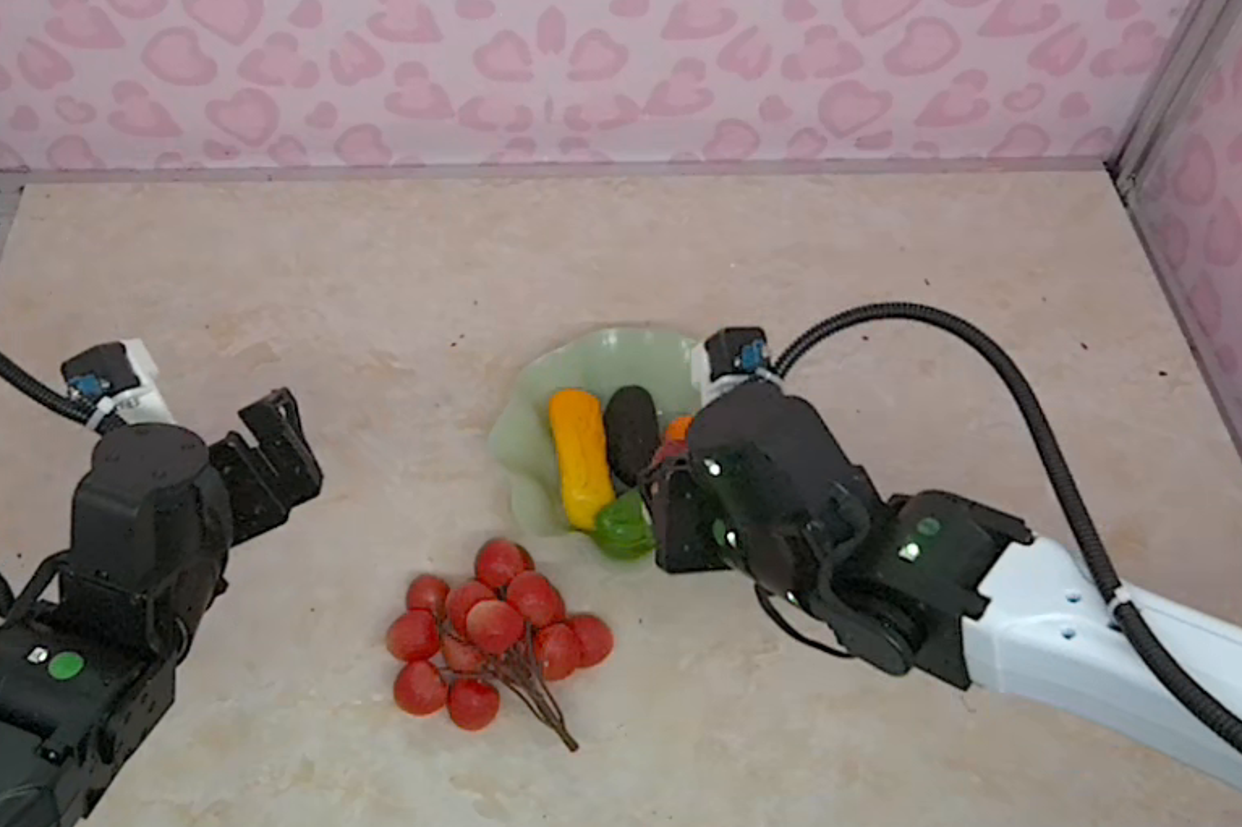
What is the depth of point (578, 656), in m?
0.868
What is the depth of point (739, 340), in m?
0.734
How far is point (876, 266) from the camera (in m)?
1.158
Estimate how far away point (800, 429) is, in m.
0.607
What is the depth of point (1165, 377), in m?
1.076
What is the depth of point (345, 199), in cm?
122.7
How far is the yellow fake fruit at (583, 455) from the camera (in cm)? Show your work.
Opposite edges: (573, 387), (593, 523)
Actual size ≈ 11.5 cm
Size in pixels = √((593 - 573)² + (523 - 387)²) = 137 px
Focal length ≈ 1210 px
Distance = focal length × actual size / size in pixels = 1210 × 11.5 / 137 = 101.6 cm
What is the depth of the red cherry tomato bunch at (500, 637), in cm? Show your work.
Opposite edges: (479, 730), (521, 544)
Actual size ≈ 13.4 cm
Size in pixels = √((521 - 479)² + (730 - 544)²) = 191 px
Distance = focal length × actual size / size in pixels = 1210 × 13.4 / 191 = 84.9 cm
